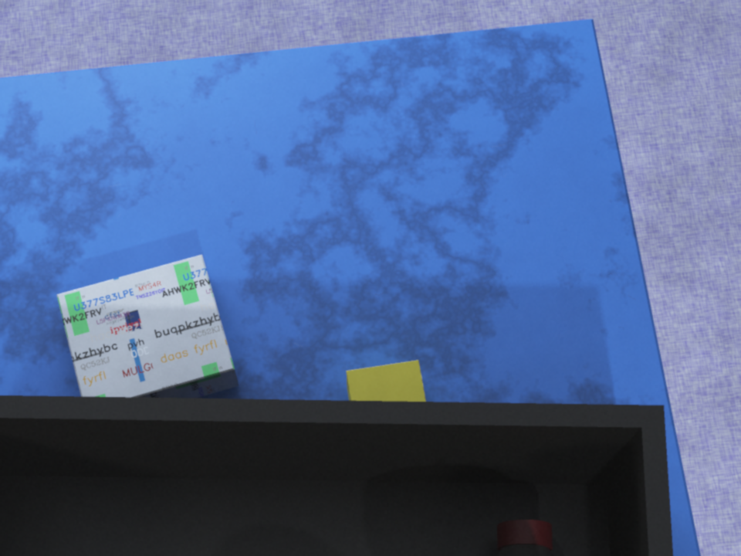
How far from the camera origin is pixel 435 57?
37.96 inches

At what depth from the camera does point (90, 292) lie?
0.87 m

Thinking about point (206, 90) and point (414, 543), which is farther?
point (206, 90)

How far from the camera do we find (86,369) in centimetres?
85.0

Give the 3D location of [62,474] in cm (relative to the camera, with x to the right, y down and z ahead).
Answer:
(-17.7, 11.3, 85.2)

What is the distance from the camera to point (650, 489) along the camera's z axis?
73.5 cm

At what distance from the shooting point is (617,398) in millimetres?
878

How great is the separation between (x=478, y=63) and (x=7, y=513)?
15.97 inches

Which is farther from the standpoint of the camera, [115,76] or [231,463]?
[115,76]

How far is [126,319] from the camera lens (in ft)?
2.83

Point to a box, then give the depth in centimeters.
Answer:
(149, 334), 85.8 centimeters

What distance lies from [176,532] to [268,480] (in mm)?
60

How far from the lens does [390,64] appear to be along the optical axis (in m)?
0.96

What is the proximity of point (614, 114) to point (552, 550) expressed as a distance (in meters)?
1.06

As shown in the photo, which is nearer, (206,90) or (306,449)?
(306,449)

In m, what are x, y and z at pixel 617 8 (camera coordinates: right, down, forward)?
(0.311, -0.339, 1.874)

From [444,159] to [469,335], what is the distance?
119mm

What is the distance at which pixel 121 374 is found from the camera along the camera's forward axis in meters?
0.85
